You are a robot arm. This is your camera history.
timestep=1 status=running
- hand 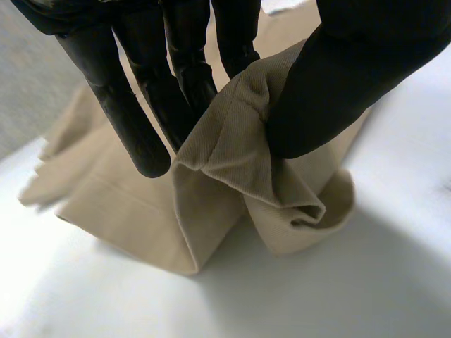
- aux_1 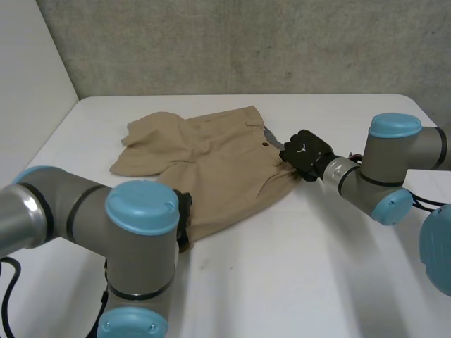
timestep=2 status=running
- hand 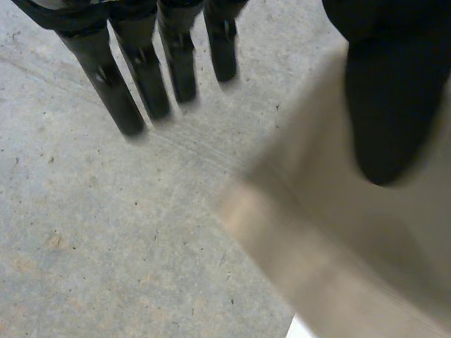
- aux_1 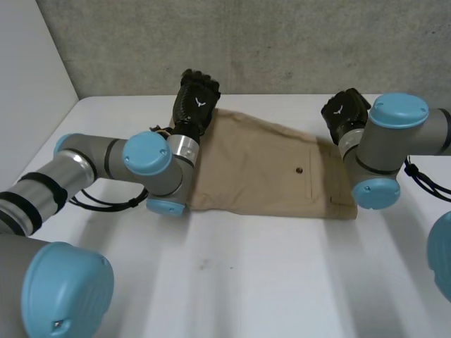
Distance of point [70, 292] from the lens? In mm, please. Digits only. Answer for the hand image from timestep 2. 443
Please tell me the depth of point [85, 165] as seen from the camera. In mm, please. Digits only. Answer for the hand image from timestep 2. 486
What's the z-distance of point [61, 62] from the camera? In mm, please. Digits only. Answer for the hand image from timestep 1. 602
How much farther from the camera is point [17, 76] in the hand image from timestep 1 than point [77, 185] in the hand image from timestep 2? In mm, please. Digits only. 107
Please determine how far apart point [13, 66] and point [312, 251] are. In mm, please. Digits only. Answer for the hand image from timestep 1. 683
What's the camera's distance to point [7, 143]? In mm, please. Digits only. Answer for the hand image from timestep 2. 490
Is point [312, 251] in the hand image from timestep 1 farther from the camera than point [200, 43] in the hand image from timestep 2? nope
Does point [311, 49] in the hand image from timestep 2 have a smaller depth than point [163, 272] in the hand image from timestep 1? nope
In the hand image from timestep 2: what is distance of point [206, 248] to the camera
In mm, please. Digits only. 465
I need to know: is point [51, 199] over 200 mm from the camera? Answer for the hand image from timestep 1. yep
